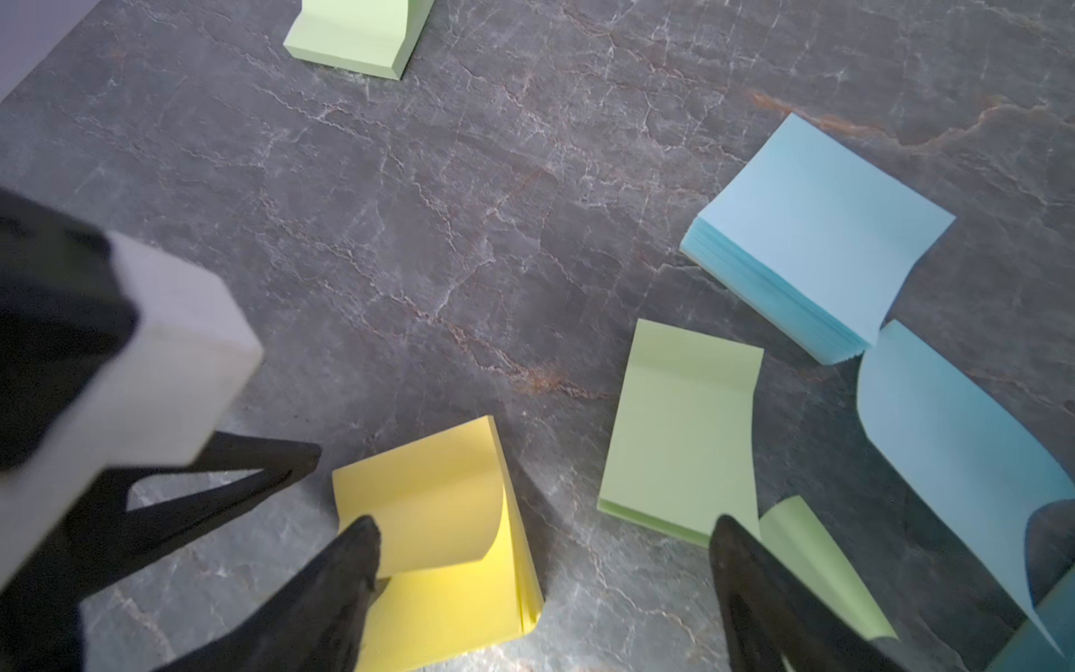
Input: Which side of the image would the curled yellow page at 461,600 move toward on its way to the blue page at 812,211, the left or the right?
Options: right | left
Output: right
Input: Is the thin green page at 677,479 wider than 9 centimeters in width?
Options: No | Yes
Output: No
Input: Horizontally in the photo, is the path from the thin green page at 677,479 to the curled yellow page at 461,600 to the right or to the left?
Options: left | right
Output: left
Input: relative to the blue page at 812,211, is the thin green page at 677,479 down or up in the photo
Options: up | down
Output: down
